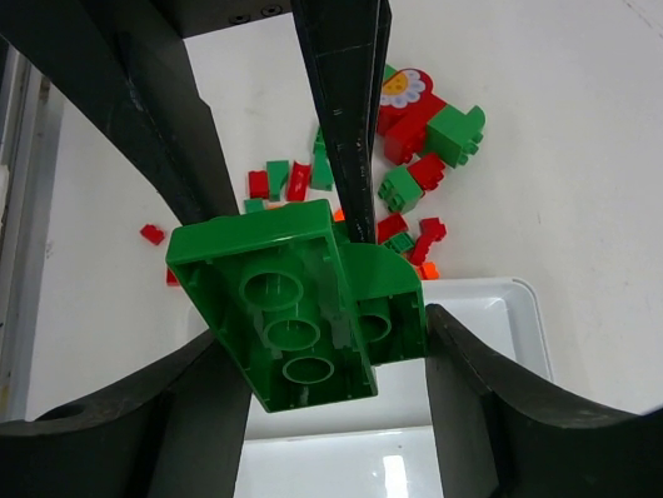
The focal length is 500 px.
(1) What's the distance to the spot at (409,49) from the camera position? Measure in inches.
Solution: 20.0 inches
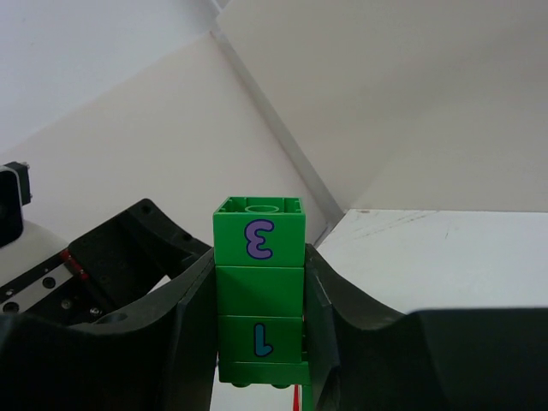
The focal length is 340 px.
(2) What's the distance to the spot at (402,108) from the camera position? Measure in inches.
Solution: 21.8 inches
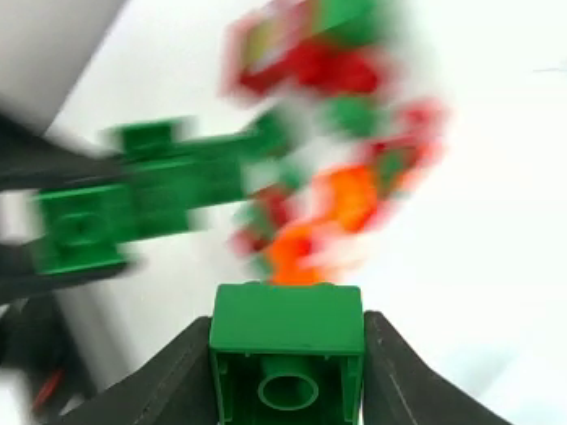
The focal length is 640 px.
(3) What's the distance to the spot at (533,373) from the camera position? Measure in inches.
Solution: 12.8 inches
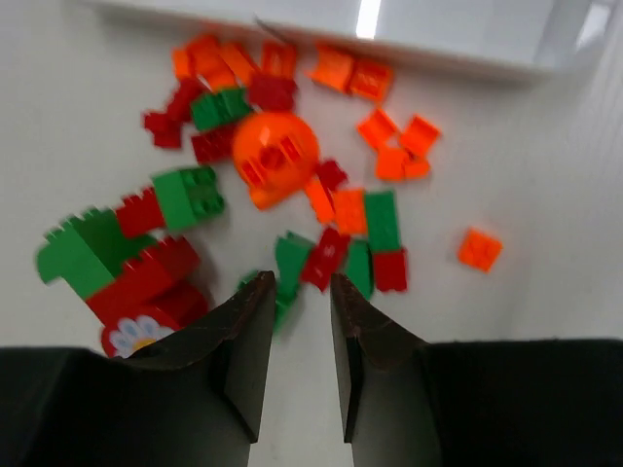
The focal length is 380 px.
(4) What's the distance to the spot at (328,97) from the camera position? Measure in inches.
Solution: 7.9 inches
